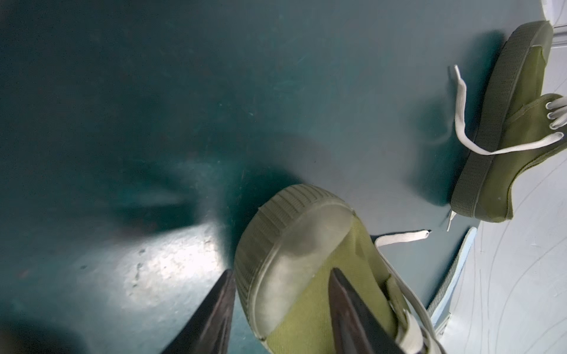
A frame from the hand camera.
(1) What is the depth gap between the gripper fingertips and the shoe at (506,114), along the approach direction only? I need it in cm.
Solution: 19.5
(2) Which side would I find the shoe at (506,114) on relative to my fingers, left or right?
Solution: right
(3) To aim straight at the shoe at (506,114), how far up or down in the end effector's frame should the gripper travel? I need it in cm.
Solution: up 3.4
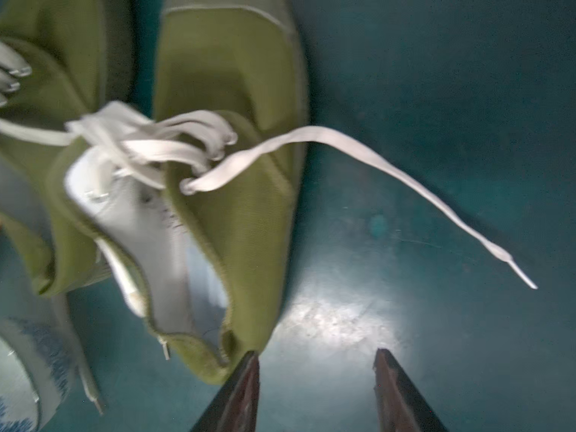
(4) What is the depth gap between the gripper fingertips and the shoe at (36,74), along the approach direction only? I need it in cm.
Solution: 12.6
(5) Which side would I find the shoe at (36,74) on relative to my fingers, left or right?
Solution: left
(6) To aim straight at the shoe at (36,74), how far up or down in the end effector's frame should the gripper travel? I need it in cm.
Solution: up 9.5
